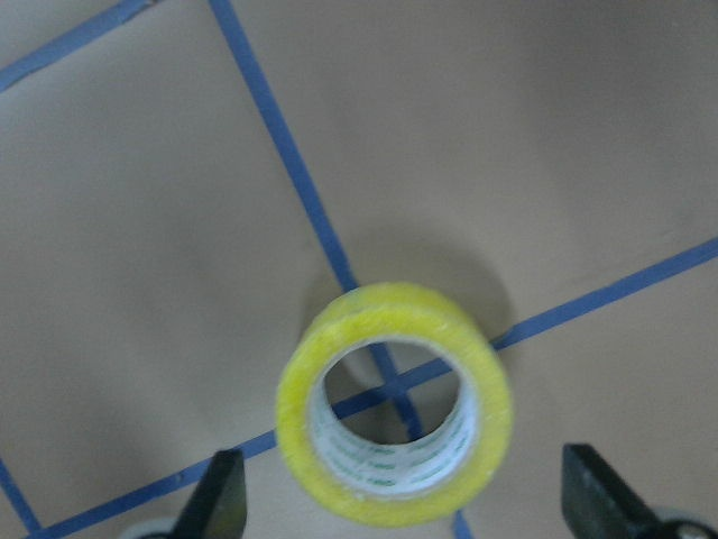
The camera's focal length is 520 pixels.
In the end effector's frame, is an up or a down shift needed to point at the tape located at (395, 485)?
down
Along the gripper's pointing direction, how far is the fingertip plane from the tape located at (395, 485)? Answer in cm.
8.8 cm
